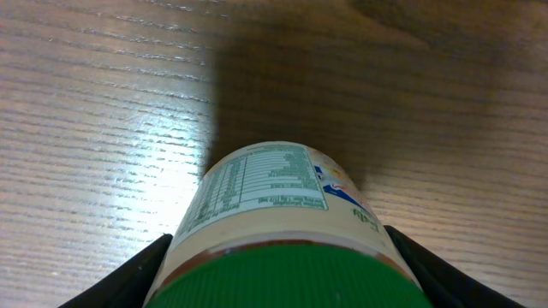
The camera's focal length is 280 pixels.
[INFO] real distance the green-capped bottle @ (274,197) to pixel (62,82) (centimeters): 8.8
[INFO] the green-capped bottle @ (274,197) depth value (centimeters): 7.3
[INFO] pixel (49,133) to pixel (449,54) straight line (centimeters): 15.0
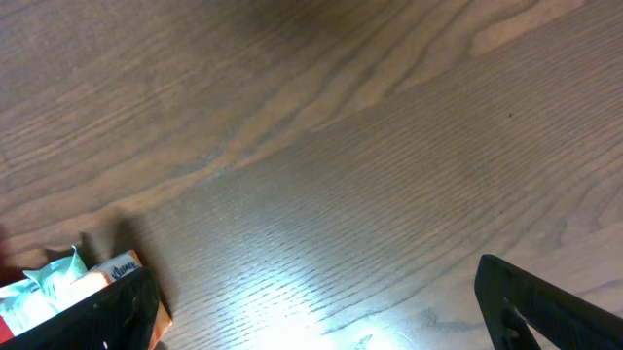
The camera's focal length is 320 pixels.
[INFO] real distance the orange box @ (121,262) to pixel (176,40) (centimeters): 18.6
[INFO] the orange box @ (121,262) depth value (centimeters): 24.8
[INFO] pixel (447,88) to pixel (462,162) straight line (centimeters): 6.3
